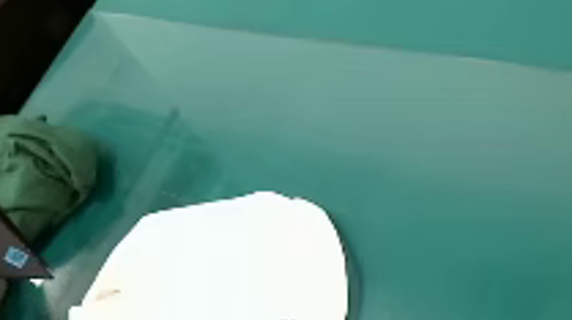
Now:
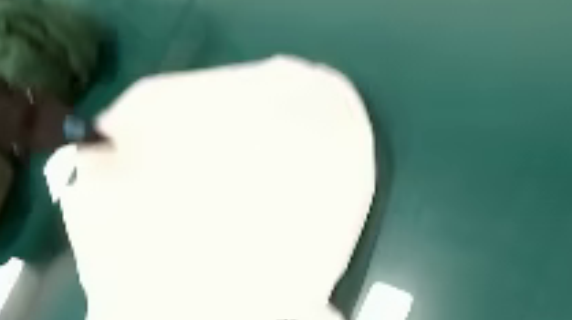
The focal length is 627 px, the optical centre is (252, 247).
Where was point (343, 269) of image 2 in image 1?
out of view
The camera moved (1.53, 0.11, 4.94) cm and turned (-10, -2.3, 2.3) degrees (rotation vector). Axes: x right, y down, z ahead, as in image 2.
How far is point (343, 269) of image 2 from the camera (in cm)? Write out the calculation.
In image 1: out of view, so can't triangulate
Depth ~ 51.6 cm
